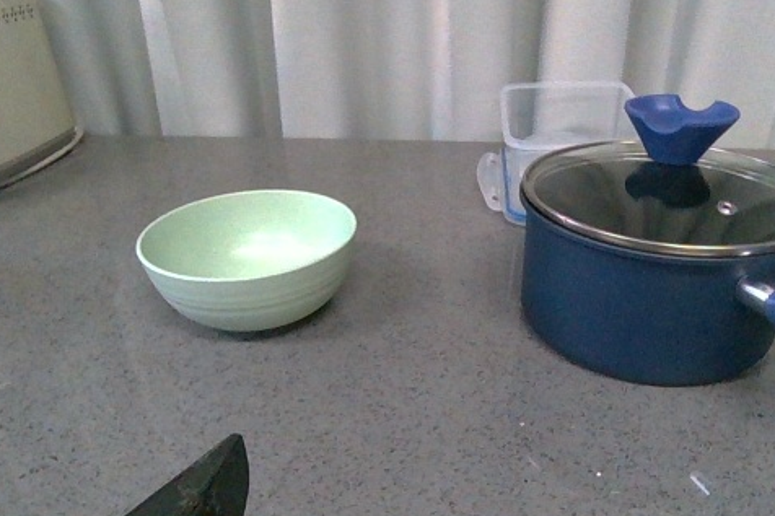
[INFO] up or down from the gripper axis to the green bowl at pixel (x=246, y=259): down
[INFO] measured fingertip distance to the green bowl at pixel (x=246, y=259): 15.6 inches
